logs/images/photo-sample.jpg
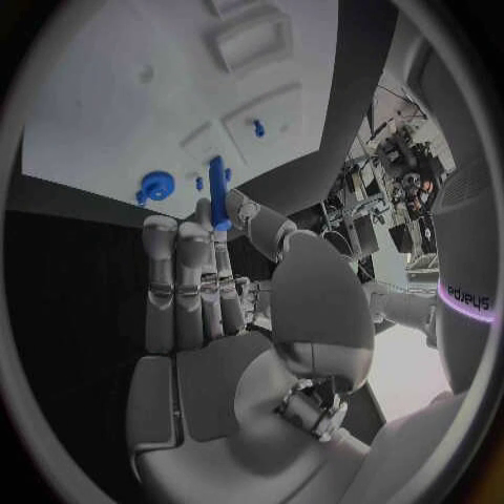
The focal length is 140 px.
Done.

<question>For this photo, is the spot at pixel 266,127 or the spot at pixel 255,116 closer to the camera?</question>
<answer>the spot at pixel 255,116</answer>
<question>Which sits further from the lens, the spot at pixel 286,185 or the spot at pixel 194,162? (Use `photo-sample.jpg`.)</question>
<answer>the spot at pixel 286,185</answer>
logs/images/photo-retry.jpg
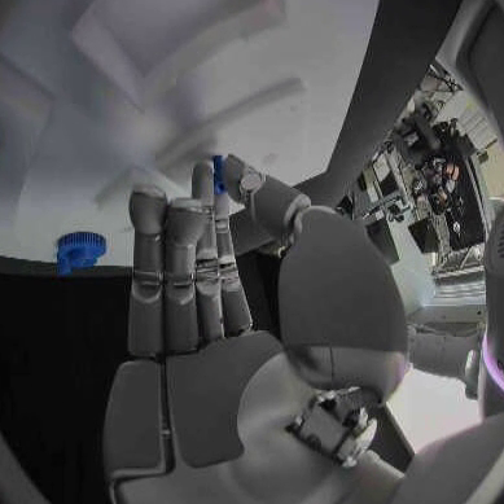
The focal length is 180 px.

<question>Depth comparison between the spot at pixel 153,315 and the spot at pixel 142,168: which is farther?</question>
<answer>the spot at pixel 142,168</answer>
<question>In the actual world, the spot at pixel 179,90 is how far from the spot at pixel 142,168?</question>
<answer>0.060 m</answer>
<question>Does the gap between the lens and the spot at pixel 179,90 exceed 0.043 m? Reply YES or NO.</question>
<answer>YES</answer>
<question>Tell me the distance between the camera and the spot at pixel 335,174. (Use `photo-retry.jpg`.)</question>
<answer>0.268 m</answer>
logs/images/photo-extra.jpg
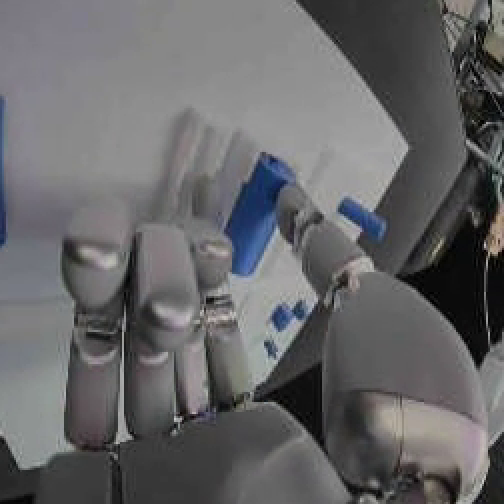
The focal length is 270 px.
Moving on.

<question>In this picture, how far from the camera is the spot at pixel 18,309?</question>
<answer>0.116 m</answer>
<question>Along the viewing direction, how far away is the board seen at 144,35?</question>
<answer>0.088 m</answer>
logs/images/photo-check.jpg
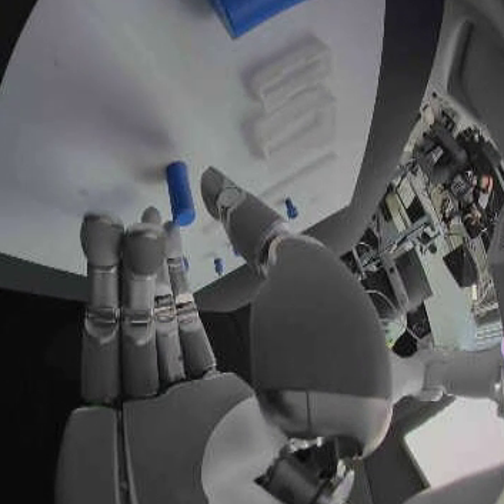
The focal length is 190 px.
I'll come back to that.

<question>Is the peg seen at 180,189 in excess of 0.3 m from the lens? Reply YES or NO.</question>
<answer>NO</answer>
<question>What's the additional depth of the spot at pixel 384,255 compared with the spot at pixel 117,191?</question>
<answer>1.065 m</answer>
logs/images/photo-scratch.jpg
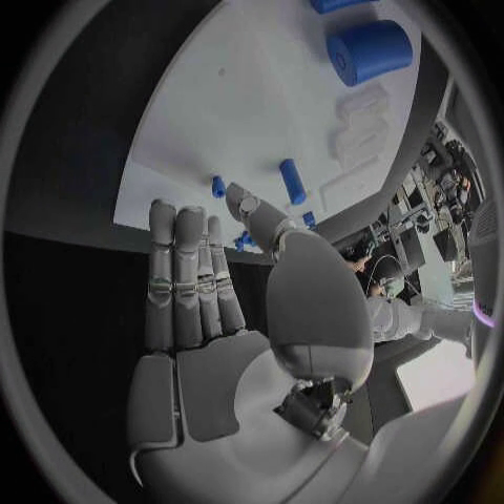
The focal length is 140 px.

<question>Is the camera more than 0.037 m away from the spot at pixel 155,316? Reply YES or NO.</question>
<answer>YES</answer>
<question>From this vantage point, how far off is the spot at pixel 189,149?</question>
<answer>0.108 m</answer>
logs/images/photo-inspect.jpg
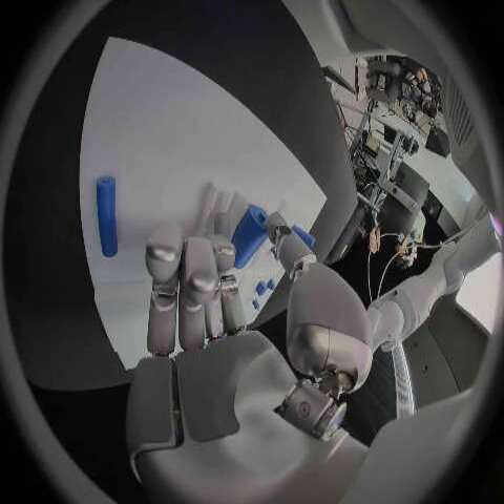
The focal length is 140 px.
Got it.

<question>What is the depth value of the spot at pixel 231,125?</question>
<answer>0.101 m</answer>
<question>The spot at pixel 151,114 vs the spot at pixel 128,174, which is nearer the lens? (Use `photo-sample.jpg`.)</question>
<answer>the spot at pixel 151,114</answer>
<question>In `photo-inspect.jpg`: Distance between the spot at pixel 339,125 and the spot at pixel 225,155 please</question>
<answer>0.215 m</answer>
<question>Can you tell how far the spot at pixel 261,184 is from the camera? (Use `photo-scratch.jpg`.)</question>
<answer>0.177 m</answer>
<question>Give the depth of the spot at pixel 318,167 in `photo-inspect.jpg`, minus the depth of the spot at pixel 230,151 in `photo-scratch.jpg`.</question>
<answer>0.086 m</answer>
